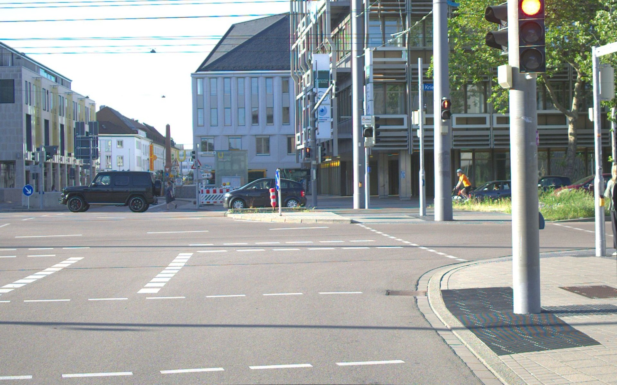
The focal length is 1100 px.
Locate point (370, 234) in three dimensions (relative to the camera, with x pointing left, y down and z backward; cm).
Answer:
(-143, 103, -2480)

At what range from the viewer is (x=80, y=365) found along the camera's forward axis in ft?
28.1

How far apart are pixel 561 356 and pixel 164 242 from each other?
49.6ft

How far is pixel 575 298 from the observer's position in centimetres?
1286

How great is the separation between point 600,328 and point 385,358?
2.49 meters

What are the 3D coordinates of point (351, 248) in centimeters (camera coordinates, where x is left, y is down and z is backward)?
(-86, 114, -2121)

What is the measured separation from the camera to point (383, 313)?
11.8m

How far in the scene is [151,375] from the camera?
8.23 m

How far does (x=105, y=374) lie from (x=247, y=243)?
47.6 ft

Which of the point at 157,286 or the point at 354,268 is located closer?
the point at 157,286

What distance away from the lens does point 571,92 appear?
241ft

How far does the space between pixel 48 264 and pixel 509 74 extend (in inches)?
2026

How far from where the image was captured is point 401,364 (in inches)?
341

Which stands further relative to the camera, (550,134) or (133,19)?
(550,134)

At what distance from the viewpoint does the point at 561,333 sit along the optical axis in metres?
10.2

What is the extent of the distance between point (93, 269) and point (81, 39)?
1785cm

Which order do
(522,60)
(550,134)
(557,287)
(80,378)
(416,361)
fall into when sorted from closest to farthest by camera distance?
1. (80,378)
2. (416,361)
3. (557,287)
4. (522,60)
5. (550,134)

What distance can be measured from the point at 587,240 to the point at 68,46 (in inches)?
788

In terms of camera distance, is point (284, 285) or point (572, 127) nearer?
point (284, 285)

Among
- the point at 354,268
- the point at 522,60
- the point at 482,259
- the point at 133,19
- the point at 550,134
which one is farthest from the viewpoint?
the point at 550,134

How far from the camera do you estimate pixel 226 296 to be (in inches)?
518

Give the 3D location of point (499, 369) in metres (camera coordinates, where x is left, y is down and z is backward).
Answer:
(-1.48, 1.38, -8.41)

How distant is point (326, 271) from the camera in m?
16.4
